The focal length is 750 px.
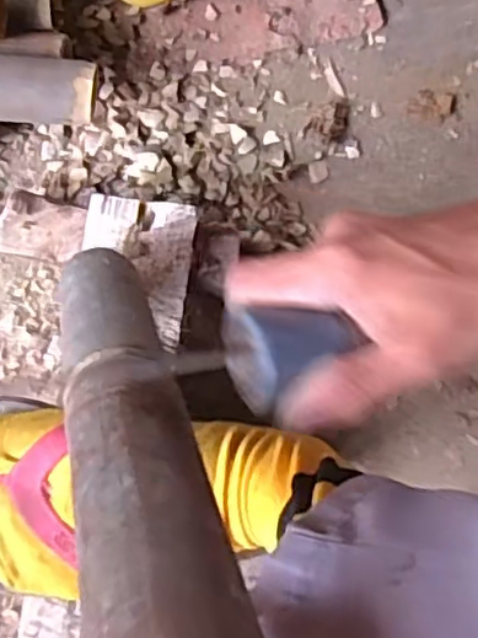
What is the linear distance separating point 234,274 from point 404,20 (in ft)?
1.174

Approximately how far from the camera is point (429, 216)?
30.9 centimetres

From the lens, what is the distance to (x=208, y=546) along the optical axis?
0.242 metres

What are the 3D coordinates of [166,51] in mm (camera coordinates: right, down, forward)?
(-54, -203, 542)

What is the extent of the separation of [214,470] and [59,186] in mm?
235

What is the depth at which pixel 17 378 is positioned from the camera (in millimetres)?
512

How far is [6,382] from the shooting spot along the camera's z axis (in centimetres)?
51.0

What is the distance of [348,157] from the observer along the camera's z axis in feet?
1.819

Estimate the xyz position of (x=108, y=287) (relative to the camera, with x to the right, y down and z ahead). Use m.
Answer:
(-0.068, -0.017, 0.387)

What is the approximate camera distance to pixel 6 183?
0.527 m

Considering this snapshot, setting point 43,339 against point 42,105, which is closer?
point 42,105

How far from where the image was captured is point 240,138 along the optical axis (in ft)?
1.797

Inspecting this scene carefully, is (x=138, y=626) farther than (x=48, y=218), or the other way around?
(x=48, y=218)

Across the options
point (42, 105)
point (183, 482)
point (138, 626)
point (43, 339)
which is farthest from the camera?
point (43, 339)

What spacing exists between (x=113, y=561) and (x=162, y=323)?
0.248m

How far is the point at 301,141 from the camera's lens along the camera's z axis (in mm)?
552

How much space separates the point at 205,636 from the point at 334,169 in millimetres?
395

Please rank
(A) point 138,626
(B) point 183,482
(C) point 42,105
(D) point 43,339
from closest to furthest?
(A) point 138,626
(B) point 183,482
(C) point 42,105
(D) point 43,339

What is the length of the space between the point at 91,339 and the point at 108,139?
0.236 meters

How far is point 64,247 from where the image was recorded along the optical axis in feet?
1.628

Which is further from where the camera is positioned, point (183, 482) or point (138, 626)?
point (183, 482)

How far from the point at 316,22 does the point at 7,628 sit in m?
0.467

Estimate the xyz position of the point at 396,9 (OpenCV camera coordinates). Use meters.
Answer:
(0.123, -0.241, 0.570)
